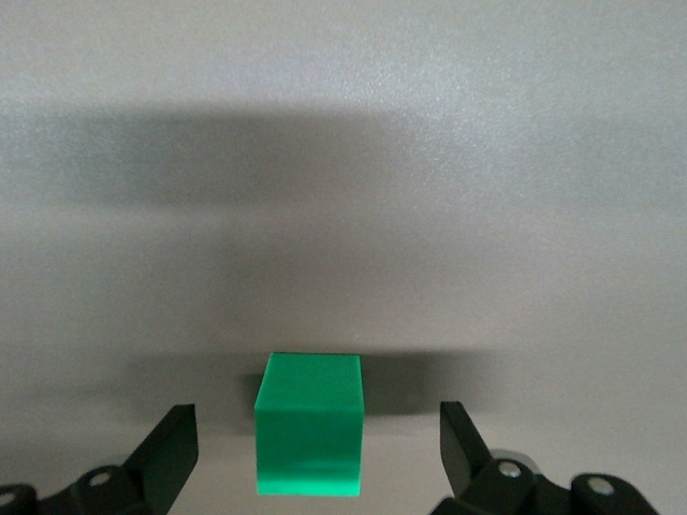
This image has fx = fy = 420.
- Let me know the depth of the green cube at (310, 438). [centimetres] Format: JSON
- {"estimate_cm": 13.1}
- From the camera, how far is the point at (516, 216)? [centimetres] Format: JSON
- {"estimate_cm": 14.5}
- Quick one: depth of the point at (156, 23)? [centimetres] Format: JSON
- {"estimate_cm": 12.6}
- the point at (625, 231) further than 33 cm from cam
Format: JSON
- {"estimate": false}
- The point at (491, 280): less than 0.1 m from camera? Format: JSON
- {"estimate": false}
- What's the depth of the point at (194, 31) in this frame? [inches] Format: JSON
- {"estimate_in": 5.0}
